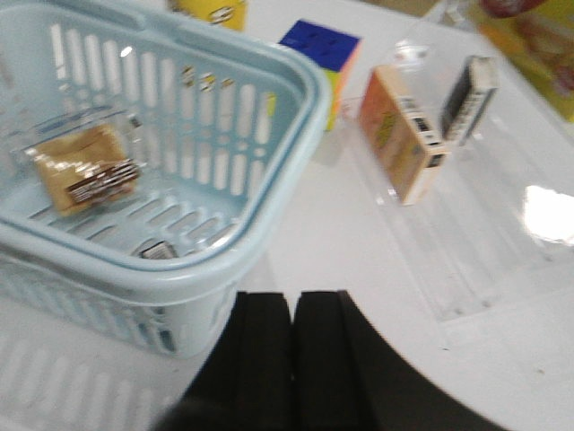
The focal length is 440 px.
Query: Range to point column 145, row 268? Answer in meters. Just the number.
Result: 0.22
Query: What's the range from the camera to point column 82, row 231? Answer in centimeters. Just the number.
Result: 44
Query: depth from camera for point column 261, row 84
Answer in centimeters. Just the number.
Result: 36
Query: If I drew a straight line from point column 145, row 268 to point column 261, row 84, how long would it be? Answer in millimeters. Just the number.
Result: 200
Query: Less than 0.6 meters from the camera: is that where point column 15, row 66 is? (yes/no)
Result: Yes
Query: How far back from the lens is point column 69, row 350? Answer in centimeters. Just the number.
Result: 37
